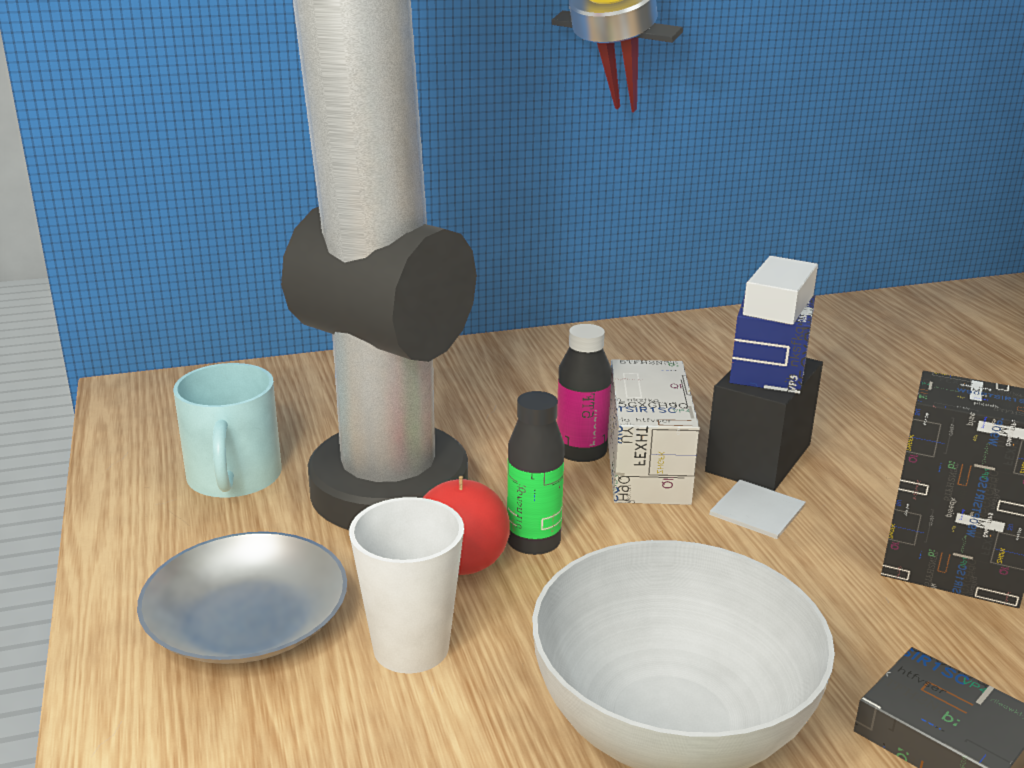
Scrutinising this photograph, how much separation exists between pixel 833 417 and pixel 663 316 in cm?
27.3

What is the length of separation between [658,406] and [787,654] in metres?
0.269

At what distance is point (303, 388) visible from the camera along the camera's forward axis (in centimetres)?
108.8

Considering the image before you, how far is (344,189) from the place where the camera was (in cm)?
76.0

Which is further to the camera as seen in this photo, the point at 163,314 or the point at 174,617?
the point at 163,314

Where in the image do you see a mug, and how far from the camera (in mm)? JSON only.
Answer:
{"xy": [228, 429], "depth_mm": 884}

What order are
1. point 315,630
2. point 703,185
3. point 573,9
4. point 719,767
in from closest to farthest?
point 719,767, point 315,630, point 573,9, point 703,185

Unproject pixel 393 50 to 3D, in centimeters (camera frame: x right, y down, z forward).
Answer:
(-7.8, -21.9, 72.0)

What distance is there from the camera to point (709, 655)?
2.383 feet

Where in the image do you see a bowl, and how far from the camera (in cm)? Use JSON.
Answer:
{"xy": [242, 597], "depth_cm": 78.8}

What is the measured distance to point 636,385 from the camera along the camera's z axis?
94.0 cm

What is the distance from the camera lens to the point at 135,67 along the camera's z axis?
3.249ft

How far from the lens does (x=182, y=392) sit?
91.7cm

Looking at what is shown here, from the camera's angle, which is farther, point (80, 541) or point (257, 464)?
point (257, 464)

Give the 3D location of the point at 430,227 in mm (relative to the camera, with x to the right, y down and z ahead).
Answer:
(-59, -113, 794)

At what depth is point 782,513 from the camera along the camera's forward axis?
2.933ft

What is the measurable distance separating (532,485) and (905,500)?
271 mm

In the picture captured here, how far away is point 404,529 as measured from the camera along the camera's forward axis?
741mm

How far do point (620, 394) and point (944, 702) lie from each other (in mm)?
360
